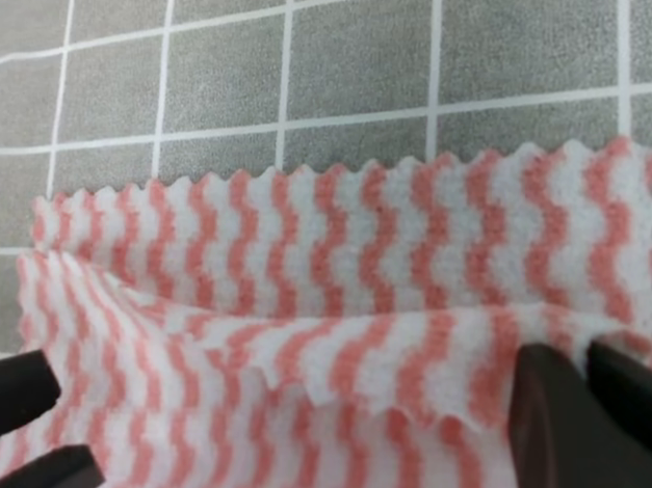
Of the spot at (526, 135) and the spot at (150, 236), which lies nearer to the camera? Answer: That would be the spot at (526, 135).
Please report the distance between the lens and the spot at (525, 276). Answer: 14.7 cm or so.
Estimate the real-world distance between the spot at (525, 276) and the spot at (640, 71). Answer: I get 6.2 cm.
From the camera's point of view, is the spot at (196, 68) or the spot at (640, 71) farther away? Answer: The more distant is the spot at (196, 68).
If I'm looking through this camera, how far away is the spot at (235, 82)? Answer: Roughly 21.0 cm from the viewpoint.
